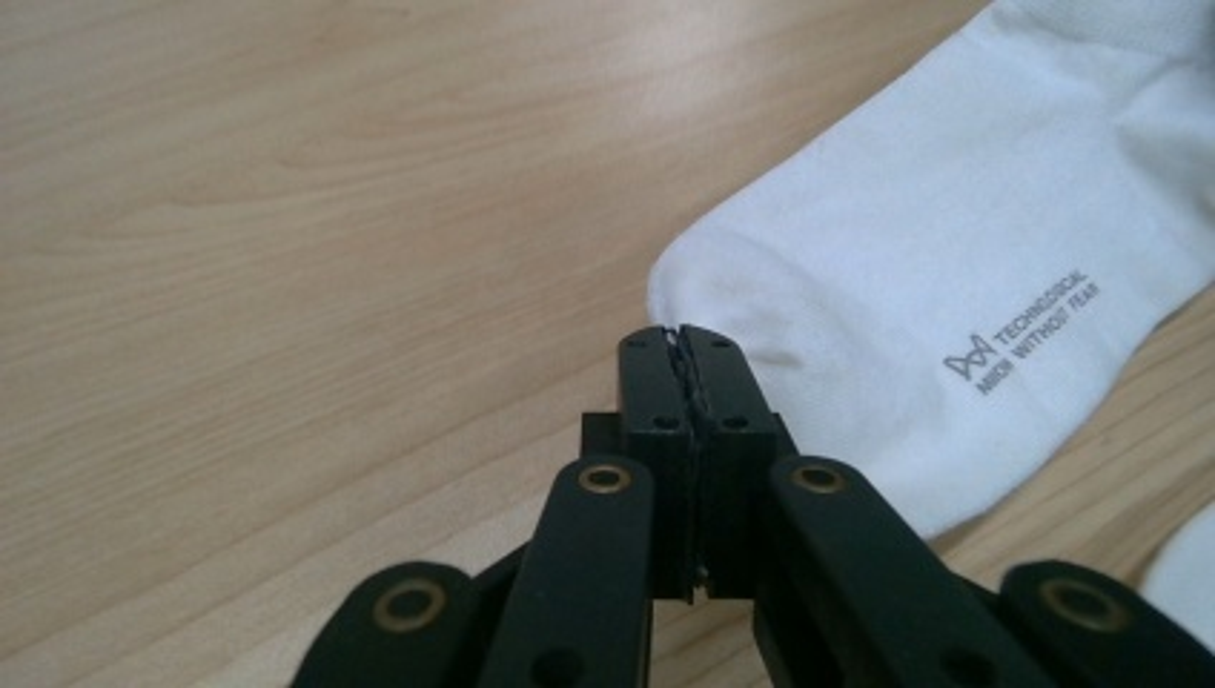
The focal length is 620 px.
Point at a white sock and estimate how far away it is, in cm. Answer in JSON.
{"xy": [944, 270], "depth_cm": 13.6}
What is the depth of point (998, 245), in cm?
14.1
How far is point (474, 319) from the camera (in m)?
0.149
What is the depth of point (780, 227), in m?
0.146
